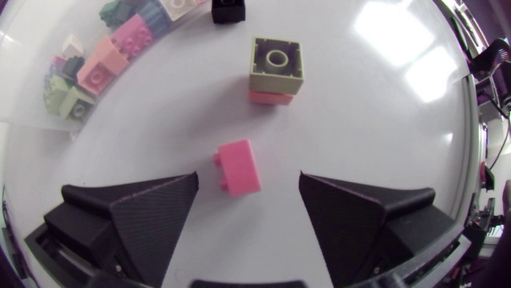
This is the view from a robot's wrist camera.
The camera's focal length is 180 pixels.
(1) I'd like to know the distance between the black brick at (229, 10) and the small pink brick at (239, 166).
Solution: 5.4 inches
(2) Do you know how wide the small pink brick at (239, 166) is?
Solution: 0.8 inches
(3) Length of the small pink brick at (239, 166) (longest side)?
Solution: 1.2 inches
